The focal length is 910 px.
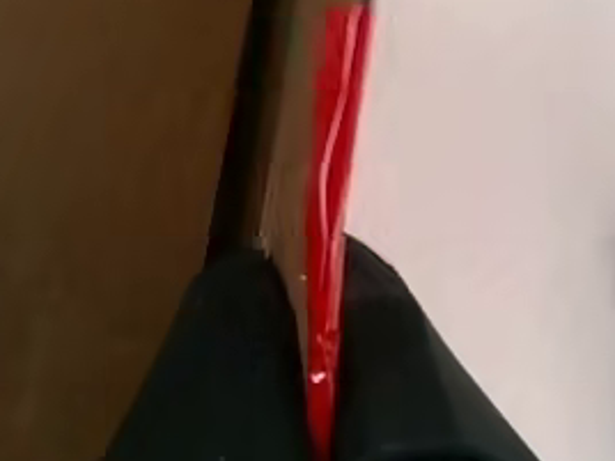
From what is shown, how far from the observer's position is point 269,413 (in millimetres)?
63

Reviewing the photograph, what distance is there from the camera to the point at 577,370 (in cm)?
20.2

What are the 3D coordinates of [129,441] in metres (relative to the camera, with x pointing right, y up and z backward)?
(-0.012, -0.014, -0.061)

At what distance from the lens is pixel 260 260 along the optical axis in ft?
0.251

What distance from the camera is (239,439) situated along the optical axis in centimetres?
6.1

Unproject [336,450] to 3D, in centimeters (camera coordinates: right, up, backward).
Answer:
(0.2, -1.5, -6.3)

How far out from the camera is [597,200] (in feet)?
0.674

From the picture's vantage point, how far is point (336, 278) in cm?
7.0

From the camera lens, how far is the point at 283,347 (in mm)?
68

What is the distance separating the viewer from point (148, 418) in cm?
6.2

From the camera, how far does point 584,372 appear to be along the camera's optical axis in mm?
202
